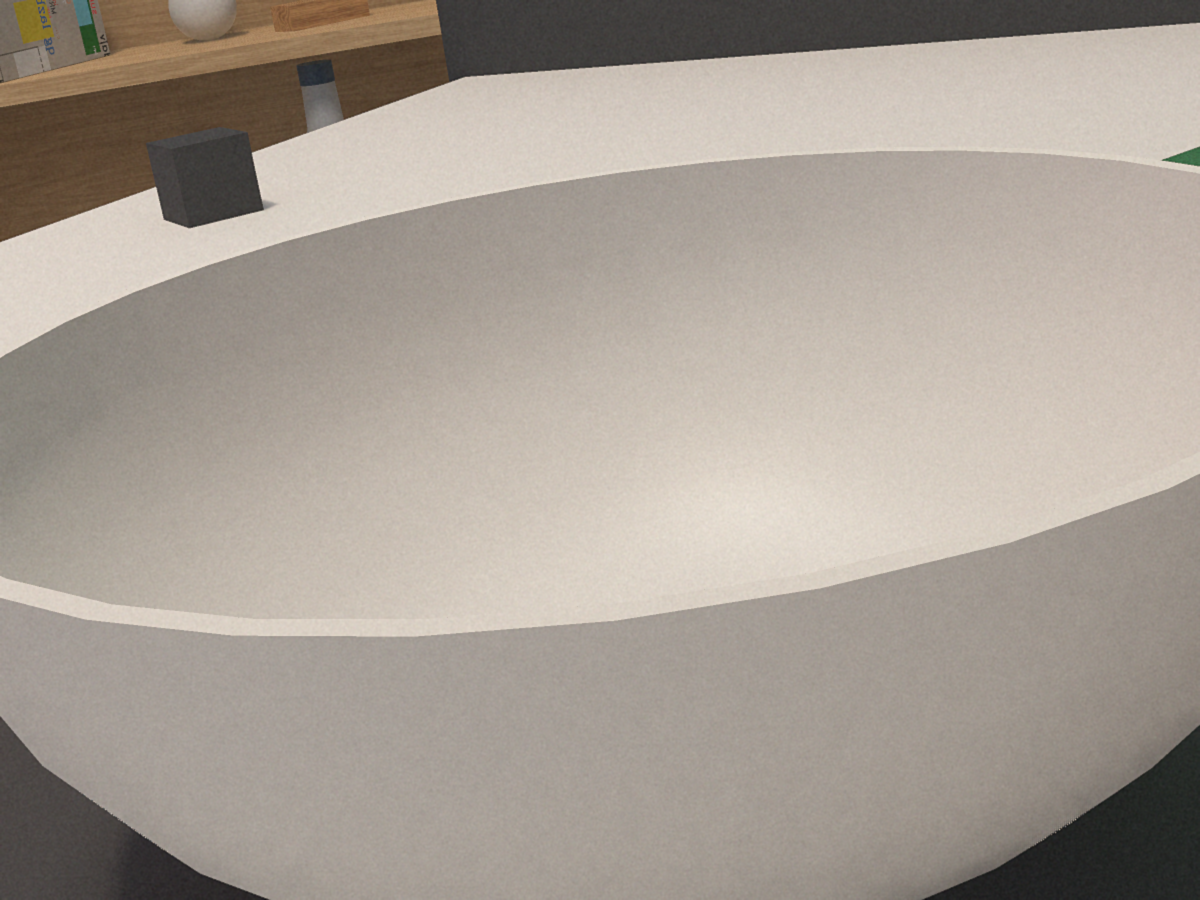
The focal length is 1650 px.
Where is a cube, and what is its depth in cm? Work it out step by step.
Pixel: (205, 176)
Edge pixels: (156, 188), (254, 166)
Span in the image = sqrt((254 - 156)^2 + (188 - 166)^2) = 100 px
Actual span: about 4.2 cm
Depth = focal length * actual span / span in the image = 1650 * 4.2 / 100 = 69.3 cm
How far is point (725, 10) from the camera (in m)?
0.92
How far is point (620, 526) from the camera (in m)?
0.29
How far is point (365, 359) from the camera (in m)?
0.29
